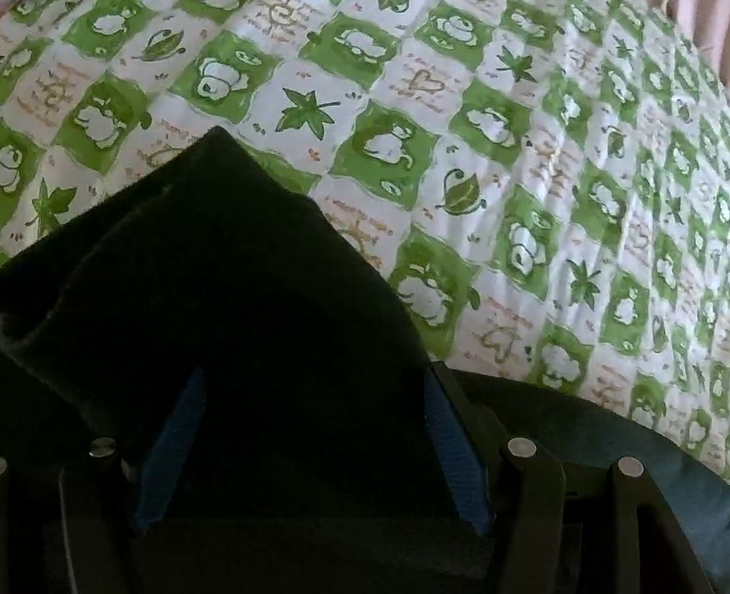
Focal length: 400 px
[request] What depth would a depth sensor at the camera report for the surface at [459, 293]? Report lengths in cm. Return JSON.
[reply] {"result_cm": 16.7}
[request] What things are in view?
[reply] A patterned sheet, a dark piece of fabric, a bit of pink fabric in the corner, and the gripper's fingers.
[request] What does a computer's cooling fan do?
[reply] It moves air over hot parts so that they don't overheat.
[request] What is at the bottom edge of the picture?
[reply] Those are the dark gripper's fingers, with blue pads and round metal fasteners.
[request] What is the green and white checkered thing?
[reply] a patterned bedsheet
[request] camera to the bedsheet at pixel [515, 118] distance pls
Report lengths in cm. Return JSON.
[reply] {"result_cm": 18.6}
